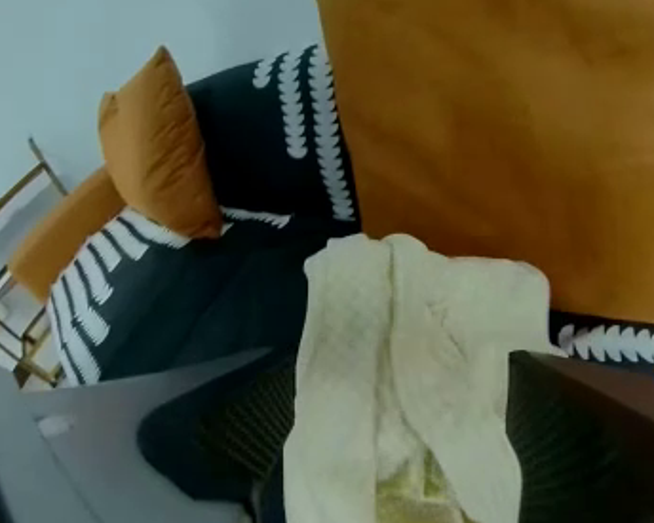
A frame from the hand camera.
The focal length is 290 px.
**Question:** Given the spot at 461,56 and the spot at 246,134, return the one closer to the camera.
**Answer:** the spot at 461,56

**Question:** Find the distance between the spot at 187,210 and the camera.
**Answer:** 23.0 inches

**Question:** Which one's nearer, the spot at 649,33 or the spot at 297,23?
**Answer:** the spot at 649,33

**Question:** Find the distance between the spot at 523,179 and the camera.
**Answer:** 7.4 inches

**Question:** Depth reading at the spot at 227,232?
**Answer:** 24.5 inches

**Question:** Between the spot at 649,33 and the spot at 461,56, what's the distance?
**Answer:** 5.6 inches

